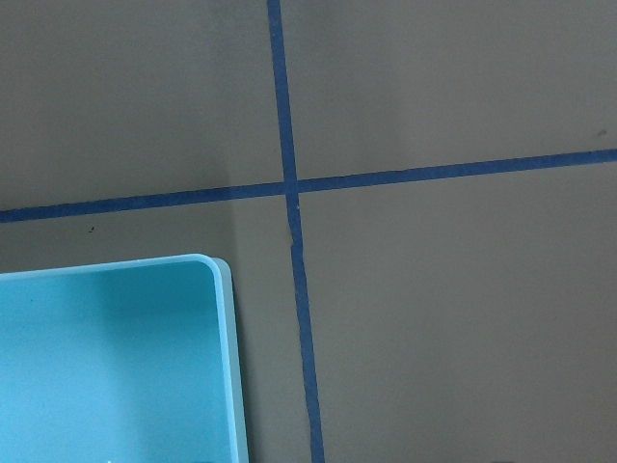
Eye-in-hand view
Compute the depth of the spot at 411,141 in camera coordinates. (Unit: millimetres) Approx. 359 millimetres
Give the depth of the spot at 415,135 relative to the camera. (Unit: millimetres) Approx. 359 millimetres
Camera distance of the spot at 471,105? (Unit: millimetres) Approx. 360 millimetres
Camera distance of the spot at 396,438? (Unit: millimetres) Approx. 362 millimetres
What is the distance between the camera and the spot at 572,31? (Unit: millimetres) Approx. 361 millimetres
